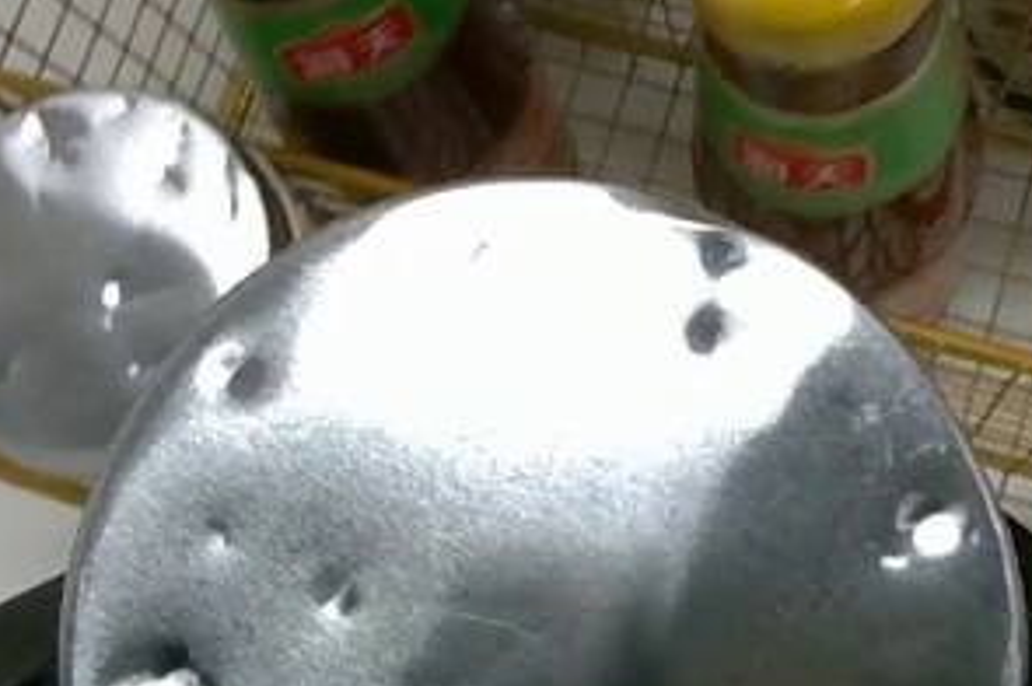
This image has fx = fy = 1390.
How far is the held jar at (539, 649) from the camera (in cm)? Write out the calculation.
True size: about 5.6 cm
Endpoints: (61, 649), (1023, 649)
Size in the image = 1023 - 61 = 962 px
Depth = focal length * true size / size in the image = 1390 * 5.6 / 962 = 8.1 cm
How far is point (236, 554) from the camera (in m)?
0.081
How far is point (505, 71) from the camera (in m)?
0.258
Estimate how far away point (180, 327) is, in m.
0.186
